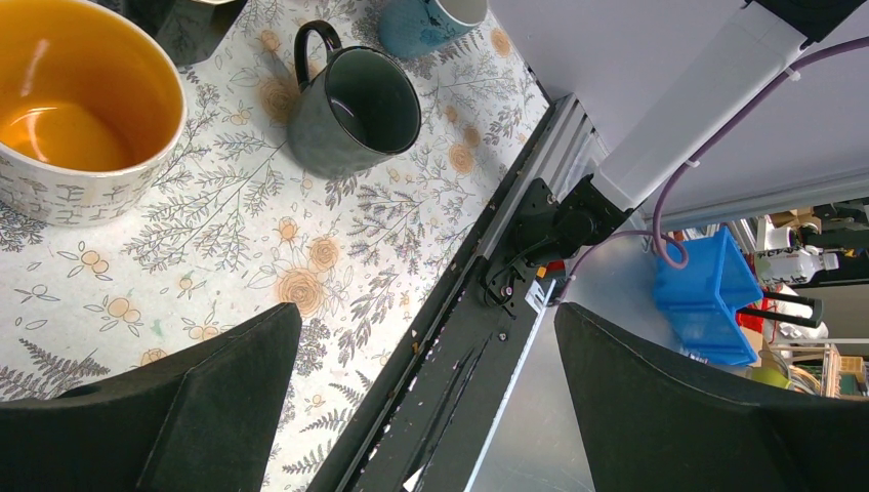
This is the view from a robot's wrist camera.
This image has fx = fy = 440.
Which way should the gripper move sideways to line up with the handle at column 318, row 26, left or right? Left.
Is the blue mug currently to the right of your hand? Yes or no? No.
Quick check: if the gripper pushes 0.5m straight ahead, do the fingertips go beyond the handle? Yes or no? Yes.
